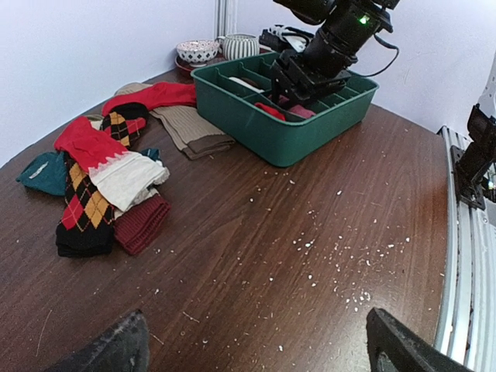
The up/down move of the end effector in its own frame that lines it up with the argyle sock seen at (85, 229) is 6 centimetres down.
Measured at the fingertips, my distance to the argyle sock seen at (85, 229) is 26 centimetres.
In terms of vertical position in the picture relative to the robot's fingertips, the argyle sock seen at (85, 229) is further up.
